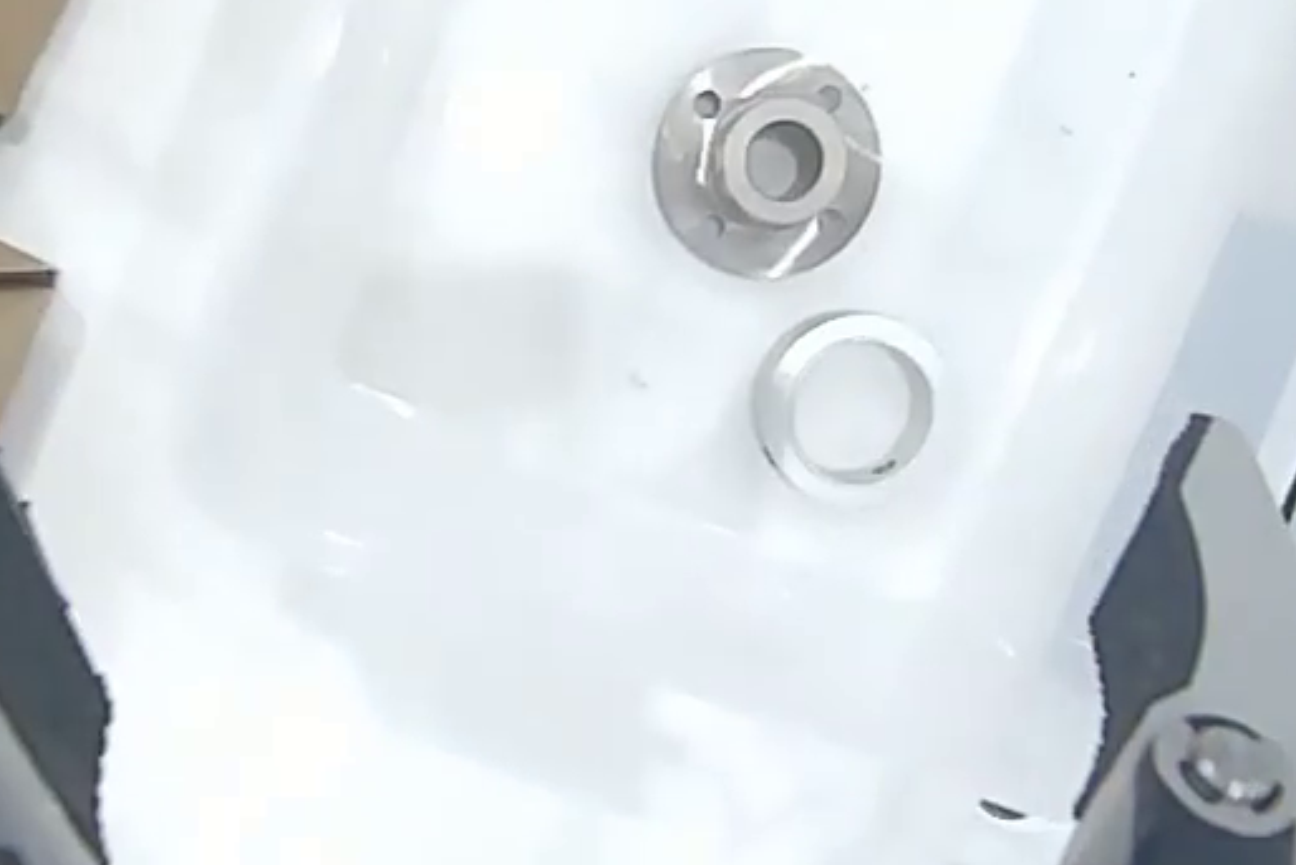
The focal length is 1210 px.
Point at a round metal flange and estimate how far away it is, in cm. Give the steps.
Location: (767, 165)
Edges: (767, 49), (767, 278)
Size in pixels = 278 - 49 = 229 px
True size: about 5.6 cm
Depth = focal length * true size / size in pixels = 1210 * 5.6 / 229 = 29.6 cm
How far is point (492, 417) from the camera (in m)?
0.308
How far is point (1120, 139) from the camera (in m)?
0.309
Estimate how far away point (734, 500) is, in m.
0.314
